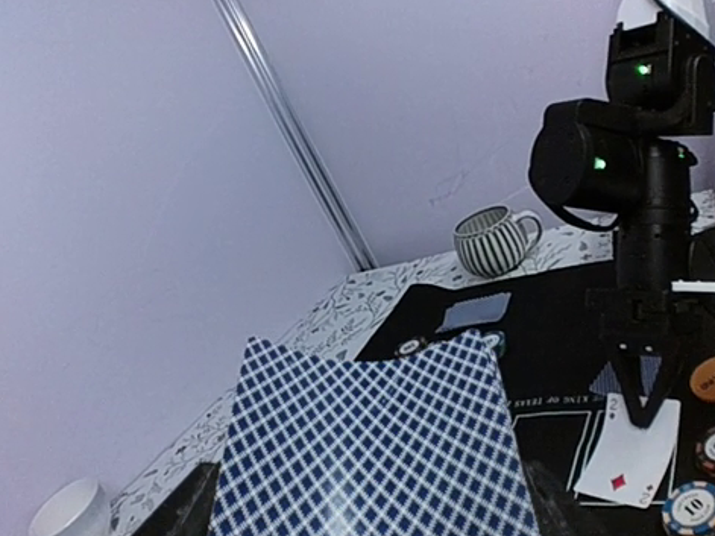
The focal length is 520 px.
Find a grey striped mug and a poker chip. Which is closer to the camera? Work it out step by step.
Grey striped mug: pixel (492, 242), depth ≈ 69.3 cm
Poker chip: pixel (692, 515), depth ≈ 23.4 cm
Comparison: 23.4 < 69.3
Answer: poker chip
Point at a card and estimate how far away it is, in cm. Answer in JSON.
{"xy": [624, 469], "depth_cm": 31.0}
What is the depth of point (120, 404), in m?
0.647
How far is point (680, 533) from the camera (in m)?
0.229
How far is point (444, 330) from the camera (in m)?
0.633
